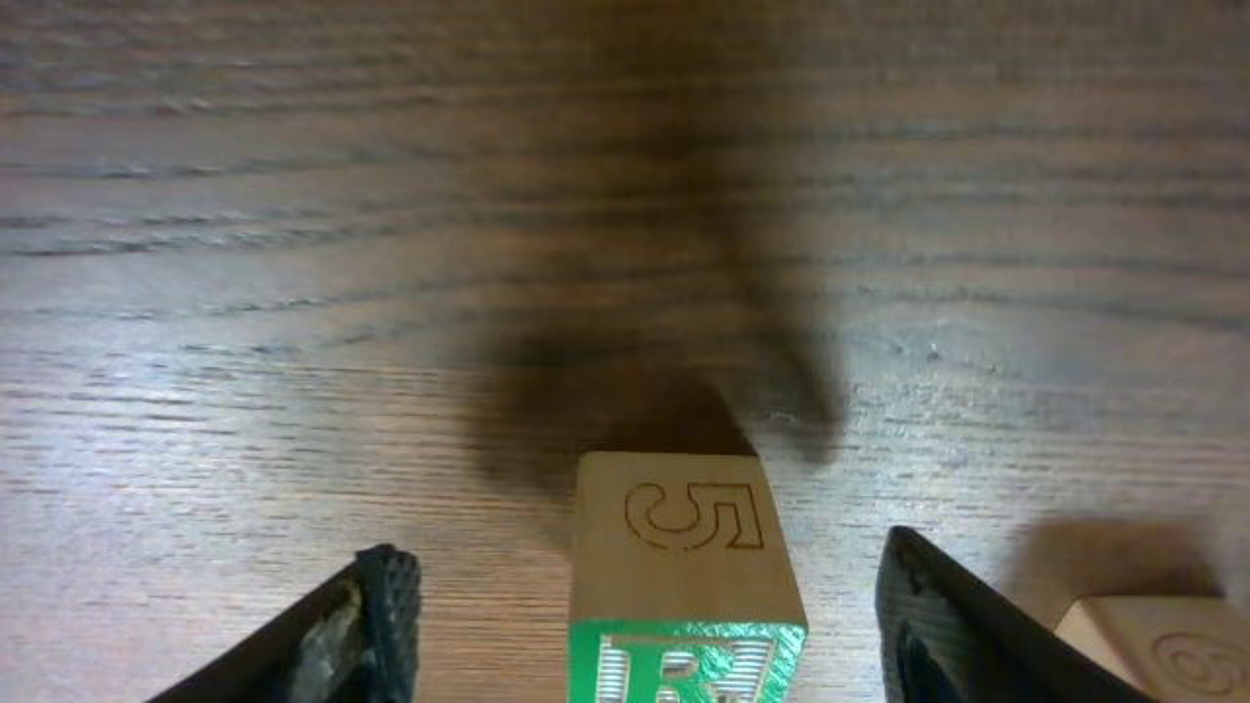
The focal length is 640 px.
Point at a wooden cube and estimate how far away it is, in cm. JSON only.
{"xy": [688, 623], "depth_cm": 7.8}
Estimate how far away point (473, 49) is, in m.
0.072
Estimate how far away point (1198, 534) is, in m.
0.115
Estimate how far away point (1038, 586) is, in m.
0.123
